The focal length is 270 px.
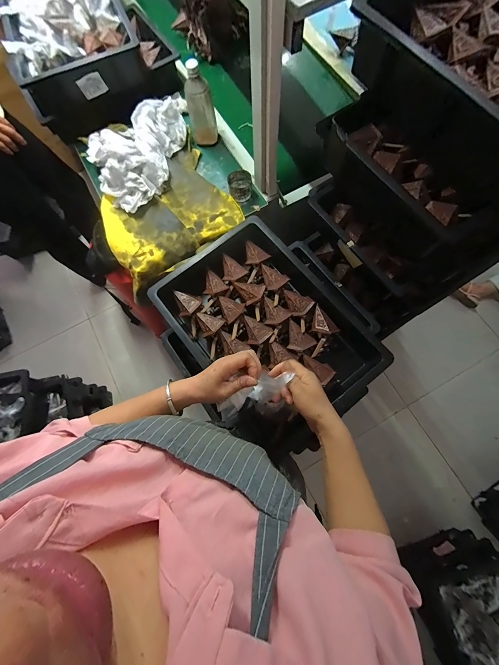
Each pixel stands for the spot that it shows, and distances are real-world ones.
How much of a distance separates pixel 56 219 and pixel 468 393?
2.401 m

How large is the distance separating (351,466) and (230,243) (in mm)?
511

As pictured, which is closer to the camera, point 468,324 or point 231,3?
point 231,3

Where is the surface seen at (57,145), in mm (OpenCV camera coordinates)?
(-1038, -1013, 1455)

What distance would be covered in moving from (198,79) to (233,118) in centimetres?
37.0

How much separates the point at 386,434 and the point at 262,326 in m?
1.366

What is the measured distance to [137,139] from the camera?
0.766 metres

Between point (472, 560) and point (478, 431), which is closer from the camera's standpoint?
point (472, 560)

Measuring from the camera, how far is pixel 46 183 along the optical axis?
128.4 cm

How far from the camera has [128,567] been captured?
0.182 metres

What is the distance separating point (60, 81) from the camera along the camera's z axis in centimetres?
67.3

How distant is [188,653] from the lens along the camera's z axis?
0.136m

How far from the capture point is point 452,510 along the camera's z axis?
112.2cm

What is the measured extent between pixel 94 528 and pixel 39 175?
1618mm

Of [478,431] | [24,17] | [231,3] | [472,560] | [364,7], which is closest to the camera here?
[364,7]

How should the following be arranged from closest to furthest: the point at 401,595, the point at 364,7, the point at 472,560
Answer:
the point at 401,595
the point at 364,7
the point at 472,560

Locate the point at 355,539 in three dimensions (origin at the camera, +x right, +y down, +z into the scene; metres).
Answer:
(0.126, 0.248, 0.321)

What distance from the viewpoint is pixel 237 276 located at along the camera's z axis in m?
0.637

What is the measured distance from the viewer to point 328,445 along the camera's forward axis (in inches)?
14.82

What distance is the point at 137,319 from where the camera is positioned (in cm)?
133.9

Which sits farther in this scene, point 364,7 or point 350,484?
point 364,7

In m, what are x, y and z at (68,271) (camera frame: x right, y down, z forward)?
(-0.994, -0.334, 1.479)
